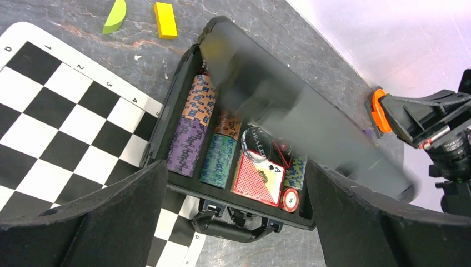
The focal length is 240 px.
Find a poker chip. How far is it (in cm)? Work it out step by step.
Position in the image: (290, 197)
Edges: (288, 211), (292, 188)
Apparent span = sqrt((292 - 288)^2 + (211 - 188)^2) = 23 px
Real span ≈ 4.0 cm
Depth = focal length * real span / apparent span = 240 * 4.0 / 23 = 41.7 cm
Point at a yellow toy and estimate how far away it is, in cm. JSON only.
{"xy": [164, 13], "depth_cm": 35.9}
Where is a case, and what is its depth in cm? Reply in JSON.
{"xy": [220, 200], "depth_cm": 32.9}
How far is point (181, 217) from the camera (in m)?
0.355
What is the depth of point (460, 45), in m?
0.574
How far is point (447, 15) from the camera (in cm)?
51.4
